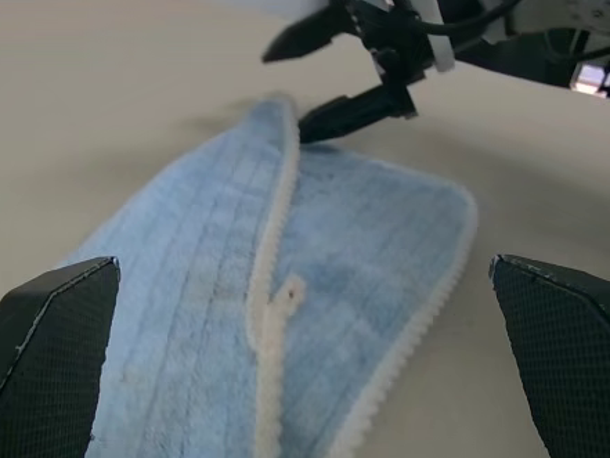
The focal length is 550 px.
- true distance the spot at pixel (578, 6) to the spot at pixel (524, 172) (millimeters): 111
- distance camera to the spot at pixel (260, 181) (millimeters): 303
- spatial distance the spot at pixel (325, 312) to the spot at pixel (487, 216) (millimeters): 144
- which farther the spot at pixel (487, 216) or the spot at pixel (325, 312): spot at pixel (487, 216)
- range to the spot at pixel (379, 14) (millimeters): 295
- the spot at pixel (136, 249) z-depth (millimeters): 231
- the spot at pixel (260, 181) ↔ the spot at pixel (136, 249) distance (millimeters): 94
